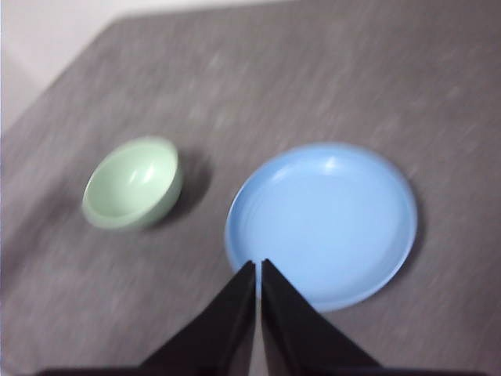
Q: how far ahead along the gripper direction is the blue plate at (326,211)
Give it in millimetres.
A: 264 mm
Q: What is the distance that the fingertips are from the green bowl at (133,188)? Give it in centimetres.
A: 43.9 cm
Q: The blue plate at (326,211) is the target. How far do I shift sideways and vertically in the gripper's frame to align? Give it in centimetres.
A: 7.9 cm to the right, 10.1 cm down
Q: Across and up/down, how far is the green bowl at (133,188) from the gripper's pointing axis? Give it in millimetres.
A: 182 mm to the left, 118 mm down
